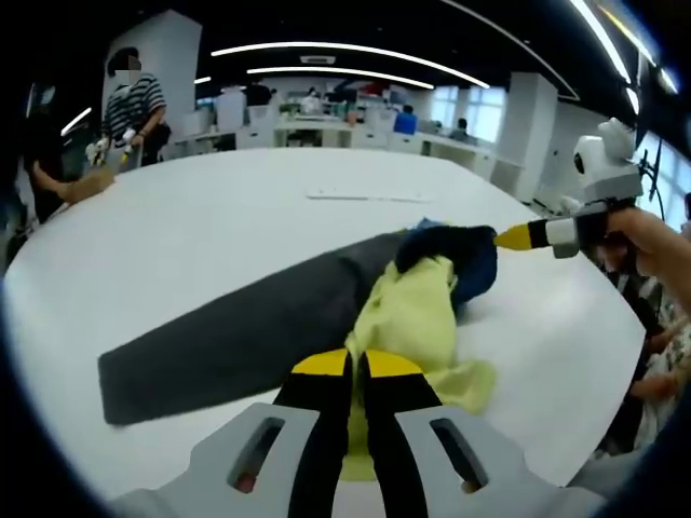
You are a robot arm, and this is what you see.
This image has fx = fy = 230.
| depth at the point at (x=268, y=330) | 7.4 inches. |
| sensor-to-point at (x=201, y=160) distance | 30.0 inches. |
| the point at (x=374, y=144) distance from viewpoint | 86.3 inches. |
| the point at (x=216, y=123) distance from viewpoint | 71.9 inches. |
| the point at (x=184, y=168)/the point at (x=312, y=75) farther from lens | The point at (x=312, y=75). |
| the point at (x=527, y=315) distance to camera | 9.0 inches. |
